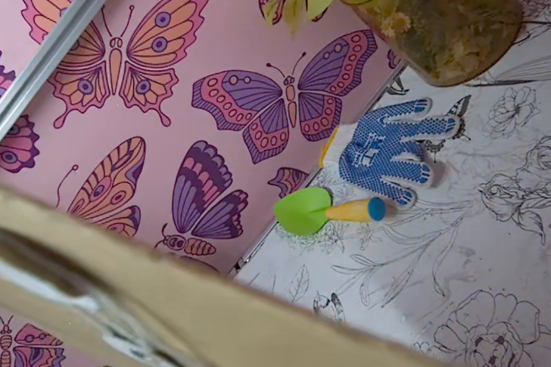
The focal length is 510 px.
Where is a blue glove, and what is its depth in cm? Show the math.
Pixel: (375, 153)
Edge pixels: (365, 189), (412, 101)
Apparent size = sqrt((412 - 365)^2 + (189 - 101)^2) = 100 px
True size: about 12.8 cm
Distance from the camera = focal length * true size / apparent size = 510 * 12.8 / 100 = 65.3 cm
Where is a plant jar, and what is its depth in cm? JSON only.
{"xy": [451, 29], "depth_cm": 59.1}
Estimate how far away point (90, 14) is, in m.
0.656
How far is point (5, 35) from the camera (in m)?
0.660
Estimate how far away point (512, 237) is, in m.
0.475
